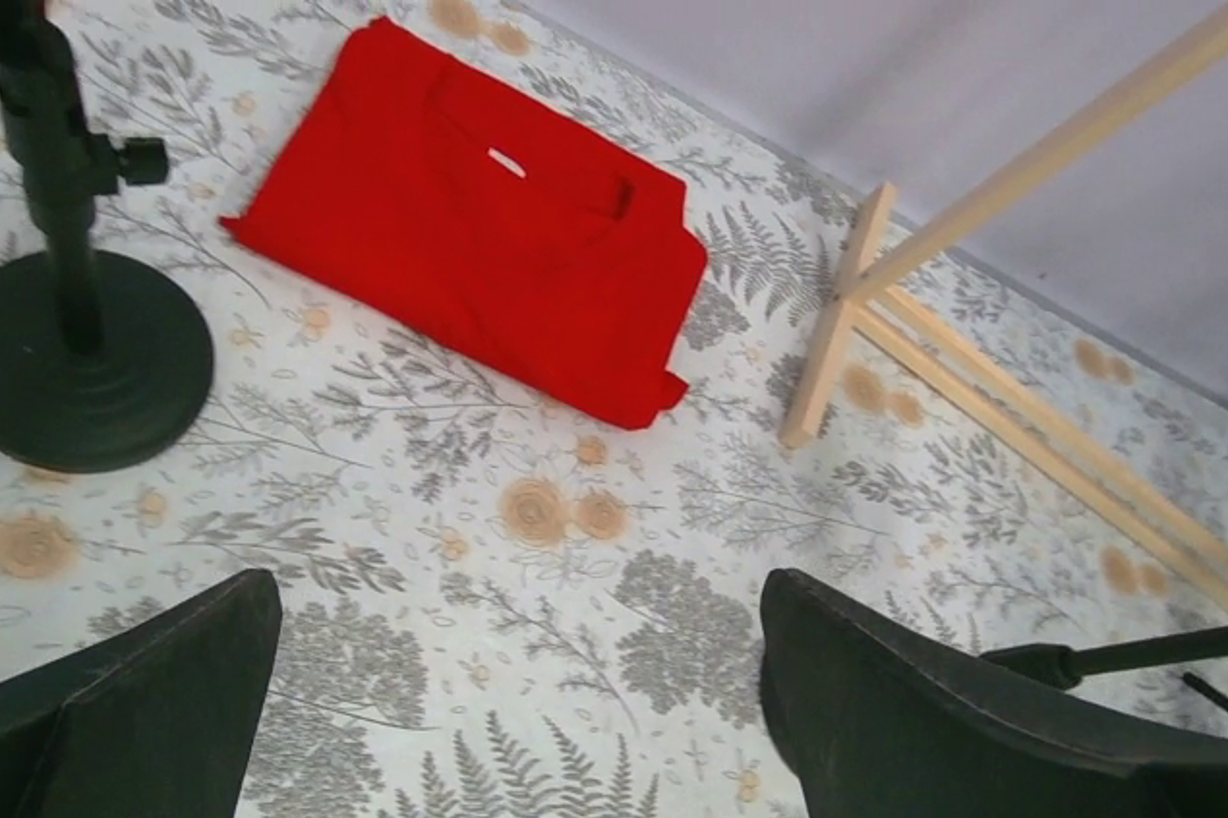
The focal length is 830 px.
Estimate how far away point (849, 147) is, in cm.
66.7
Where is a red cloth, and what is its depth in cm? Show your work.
Location: (536, 265)
Opposite edges: (303, 125), (678, 329)
Apparent size = √((678 - 303)² + (329 - 125)²) = 427 px
Real size ≈ 24.5 cm
Distance from the camera = focal length · real size / apparent size = 830 · 24.5 / 427 = 47.6 cm
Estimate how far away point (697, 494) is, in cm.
50.5
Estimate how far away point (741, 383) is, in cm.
55.3
